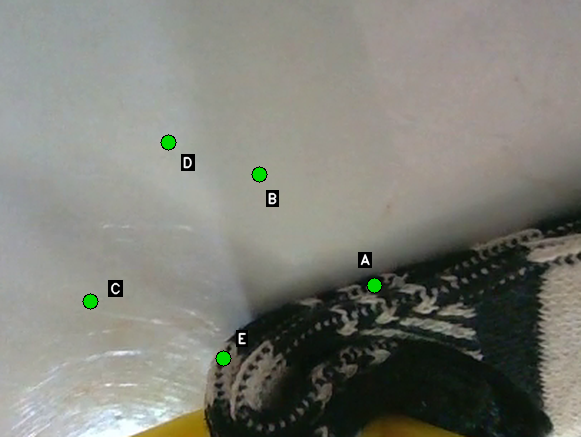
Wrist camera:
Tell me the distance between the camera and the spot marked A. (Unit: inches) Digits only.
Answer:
3.1
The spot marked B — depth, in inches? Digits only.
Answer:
2.6
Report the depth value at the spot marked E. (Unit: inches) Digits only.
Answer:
3.1
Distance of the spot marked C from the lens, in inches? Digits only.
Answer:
3.0
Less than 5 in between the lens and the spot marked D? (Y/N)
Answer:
Y.
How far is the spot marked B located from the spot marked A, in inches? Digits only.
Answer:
1.0
